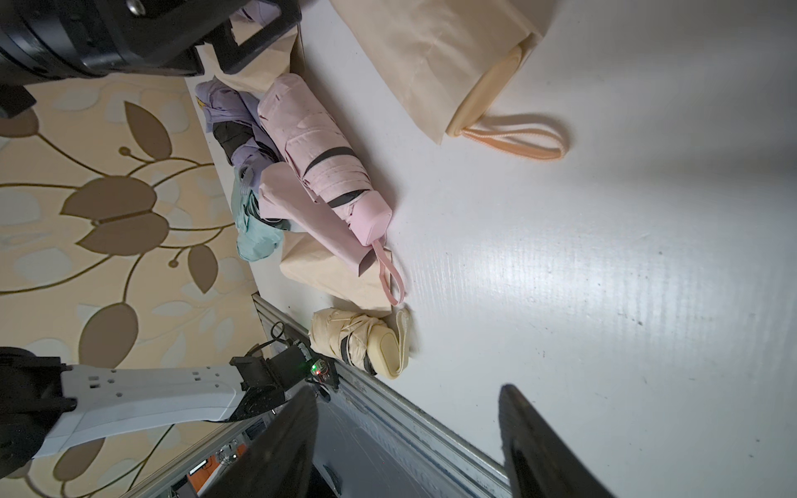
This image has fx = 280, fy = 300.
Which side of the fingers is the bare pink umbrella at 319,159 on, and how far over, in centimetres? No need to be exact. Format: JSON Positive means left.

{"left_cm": 7}

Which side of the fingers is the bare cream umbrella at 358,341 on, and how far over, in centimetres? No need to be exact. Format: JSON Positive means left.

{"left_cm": 5}

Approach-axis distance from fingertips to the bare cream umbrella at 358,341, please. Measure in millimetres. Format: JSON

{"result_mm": 158}

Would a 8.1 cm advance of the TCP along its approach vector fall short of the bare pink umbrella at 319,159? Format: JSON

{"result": true}

